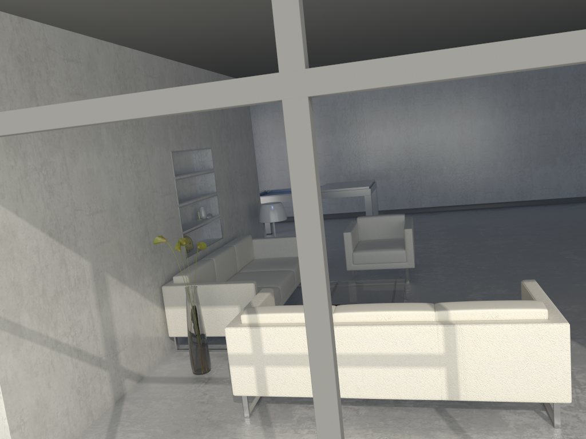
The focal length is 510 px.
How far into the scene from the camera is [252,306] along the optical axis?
3389mm

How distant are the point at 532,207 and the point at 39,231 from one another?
8.72 metres

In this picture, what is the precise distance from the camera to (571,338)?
375cm

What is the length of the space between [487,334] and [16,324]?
2.50 meters

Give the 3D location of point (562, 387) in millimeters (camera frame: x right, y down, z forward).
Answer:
(1397, 871, 2633)

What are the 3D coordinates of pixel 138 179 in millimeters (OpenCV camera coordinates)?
(-1210, -311, 3968)

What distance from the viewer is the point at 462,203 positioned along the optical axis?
9.81 metres

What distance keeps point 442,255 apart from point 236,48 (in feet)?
12.4

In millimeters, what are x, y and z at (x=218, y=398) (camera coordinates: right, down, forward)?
(-498, 1201, 3408)

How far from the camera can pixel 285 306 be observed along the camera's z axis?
10.2ft

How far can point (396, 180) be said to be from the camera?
32.9 feet

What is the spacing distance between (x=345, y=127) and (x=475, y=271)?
5.09 m

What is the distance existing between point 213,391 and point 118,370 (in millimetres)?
691

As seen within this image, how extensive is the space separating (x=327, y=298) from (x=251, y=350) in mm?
2152

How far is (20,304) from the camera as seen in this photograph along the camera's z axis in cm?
274

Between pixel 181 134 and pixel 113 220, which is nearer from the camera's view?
pixel 113 220

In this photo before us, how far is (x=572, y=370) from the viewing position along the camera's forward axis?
329 cm

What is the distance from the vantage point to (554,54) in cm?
82

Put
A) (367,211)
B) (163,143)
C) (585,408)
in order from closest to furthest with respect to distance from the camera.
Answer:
(585,408) < (163,143) < (367,211)

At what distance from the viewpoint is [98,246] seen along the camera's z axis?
3.43 m

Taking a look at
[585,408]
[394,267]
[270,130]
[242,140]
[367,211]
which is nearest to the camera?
[585,408]

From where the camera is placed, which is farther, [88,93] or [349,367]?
[88,93]

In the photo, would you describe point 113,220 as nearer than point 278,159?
Yes
